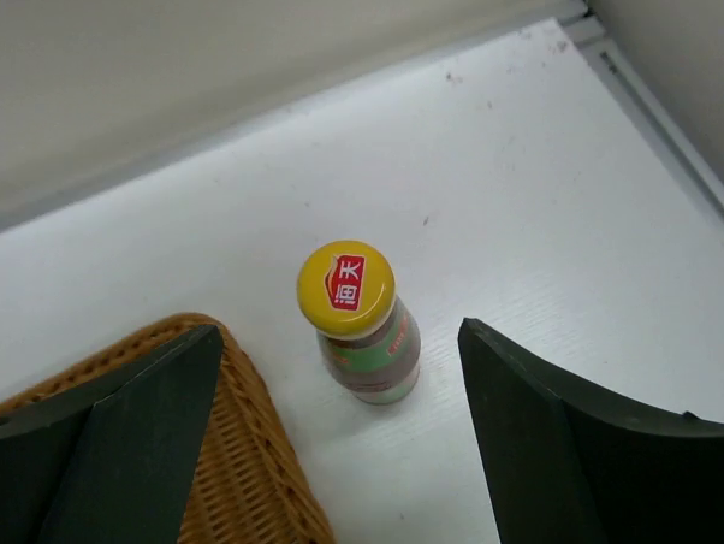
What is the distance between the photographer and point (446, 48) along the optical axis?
43.3cm

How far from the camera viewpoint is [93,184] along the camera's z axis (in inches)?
16.32

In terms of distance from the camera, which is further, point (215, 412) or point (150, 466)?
point (215, 412)

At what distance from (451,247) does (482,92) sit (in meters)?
0.150

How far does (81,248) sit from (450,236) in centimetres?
30.6

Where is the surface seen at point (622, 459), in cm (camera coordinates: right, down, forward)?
(3.3, 2.4, 6.0)

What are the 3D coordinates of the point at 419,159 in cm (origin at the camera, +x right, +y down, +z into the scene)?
(4.7, -9.3, 39.2)

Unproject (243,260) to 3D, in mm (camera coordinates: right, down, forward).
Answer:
(-94, -9, 374)

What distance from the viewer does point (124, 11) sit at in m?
0.306

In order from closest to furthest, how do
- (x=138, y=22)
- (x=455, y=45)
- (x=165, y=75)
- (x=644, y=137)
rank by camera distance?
1. (x=138, y=22)
2. (x=165, y=75)
3. (x=644, y=137)
4. (x=455, y=45)

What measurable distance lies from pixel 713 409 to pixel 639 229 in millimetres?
132

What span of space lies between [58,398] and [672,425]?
0.103 m

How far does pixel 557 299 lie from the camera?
1.120 feet

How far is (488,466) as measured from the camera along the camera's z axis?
0.396 feet

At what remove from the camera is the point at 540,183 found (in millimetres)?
375

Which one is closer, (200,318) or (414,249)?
(200,318)

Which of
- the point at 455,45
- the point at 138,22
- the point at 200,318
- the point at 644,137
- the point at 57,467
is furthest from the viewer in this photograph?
the point at 455,45

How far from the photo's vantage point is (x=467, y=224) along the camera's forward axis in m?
0.367

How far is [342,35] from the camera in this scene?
1.298 feet

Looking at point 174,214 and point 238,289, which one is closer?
point 238,289

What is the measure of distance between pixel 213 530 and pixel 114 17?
0.343m

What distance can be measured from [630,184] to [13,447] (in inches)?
16.09

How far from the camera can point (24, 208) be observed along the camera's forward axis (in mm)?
413
